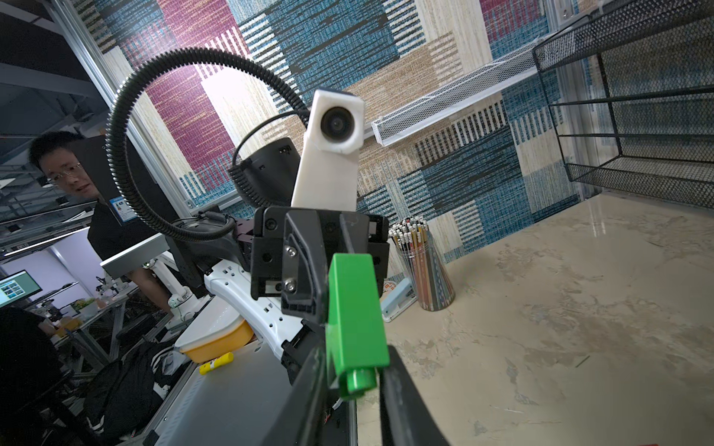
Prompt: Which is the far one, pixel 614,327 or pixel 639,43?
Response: pixel 639,43

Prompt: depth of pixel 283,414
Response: 65 millimetres

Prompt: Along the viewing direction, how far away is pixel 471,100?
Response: 572 millimetres

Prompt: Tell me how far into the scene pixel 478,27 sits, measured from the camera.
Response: 591 millimetres

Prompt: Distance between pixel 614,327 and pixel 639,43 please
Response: 495 millimetres

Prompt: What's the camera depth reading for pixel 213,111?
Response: 632 millimetres

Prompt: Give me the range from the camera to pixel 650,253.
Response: 438 millimetres

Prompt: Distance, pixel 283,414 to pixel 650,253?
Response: 655 millimetres

